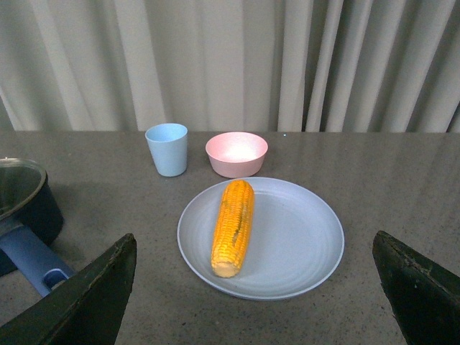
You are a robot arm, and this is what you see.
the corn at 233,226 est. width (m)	0.05
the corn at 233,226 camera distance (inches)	14
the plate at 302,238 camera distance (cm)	41
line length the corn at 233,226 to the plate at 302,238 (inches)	4
